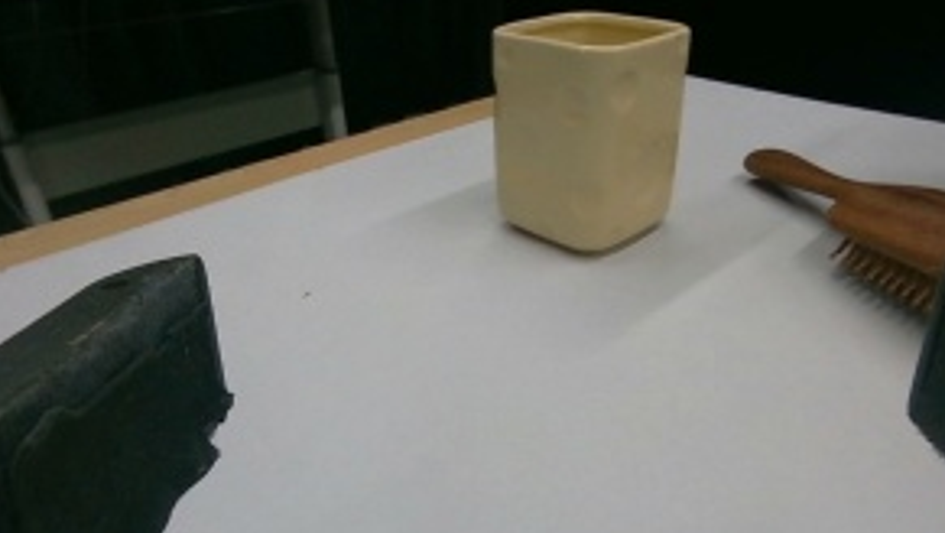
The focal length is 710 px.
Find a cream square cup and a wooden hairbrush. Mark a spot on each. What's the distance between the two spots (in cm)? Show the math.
Cream square cup: pixel (589, 66), depth ~ 32.5 cm
Wooden hairbrush: pixel (907, 225), depth ~ 32.8 cm
Difference across the image ~ 16.6 cm
Depth difference = 32.8 - 32.5 = 0.3 cm
Straight-line distance = sqrt(difference across the image**2 + depth difference**2) = sqrt(16.6**2 + 0.3**2) = 16.6 cm
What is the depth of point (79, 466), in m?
0.061
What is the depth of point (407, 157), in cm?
52.5
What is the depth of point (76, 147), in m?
1.495
